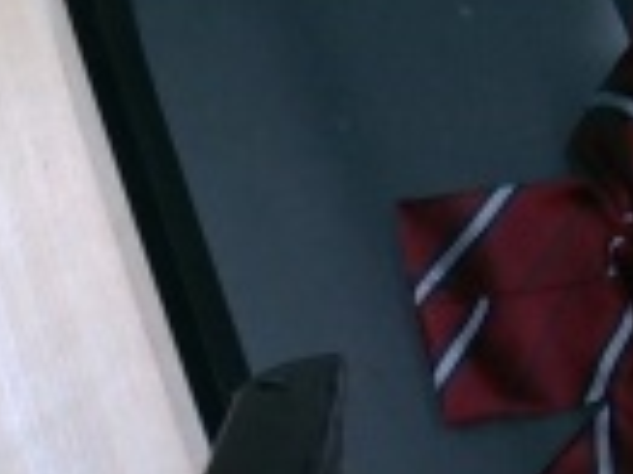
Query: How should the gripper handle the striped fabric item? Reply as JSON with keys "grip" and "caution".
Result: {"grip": "light pinch on a fold or edge of the fabric", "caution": "lift slowly so it doesn't snag or pull out of shape"}
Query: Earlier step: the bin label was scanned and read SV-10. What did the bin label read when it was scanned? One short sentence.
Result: The bin label read SV-10.
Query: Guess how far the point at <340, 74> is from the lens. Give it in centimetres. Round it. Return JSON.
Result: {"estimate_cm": 31}
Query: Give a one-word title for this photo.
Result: Stripes
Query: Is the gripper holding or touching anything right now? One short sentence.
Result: No, the gripper doesn't appear to be holding anything.
